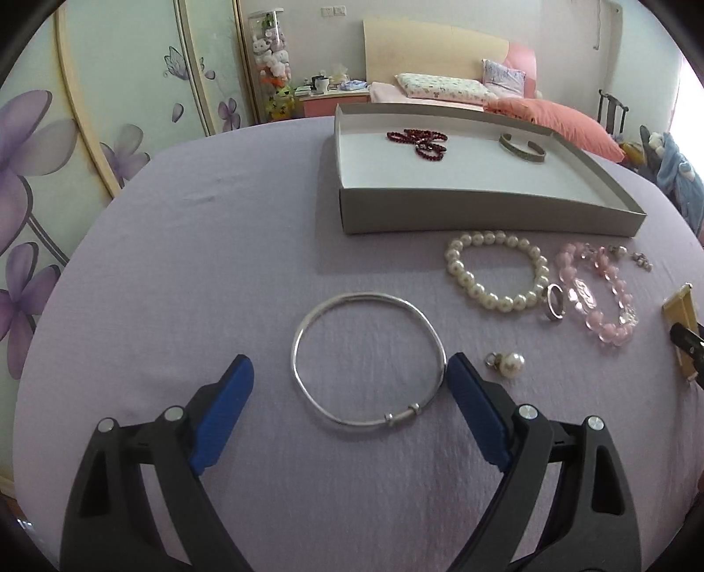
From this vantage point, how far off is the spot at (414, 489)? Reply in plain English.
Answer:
I'd estimate 3.4 inches.
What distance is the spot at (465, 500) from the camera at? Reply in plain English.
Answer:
It's about 3.1 inches away.
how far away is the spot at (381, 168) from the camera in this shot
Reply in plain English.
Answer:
8.9 inches.
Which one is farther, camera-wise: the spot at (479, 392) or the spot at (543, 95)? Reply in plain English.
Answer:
The spot at (543, 95) is farther.
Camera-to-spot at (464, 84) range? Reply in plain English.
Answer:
I'd estimate 54.0 inches.
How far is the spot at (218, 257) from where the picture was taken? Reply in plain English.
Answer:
I'd estimate 6.7 inches.
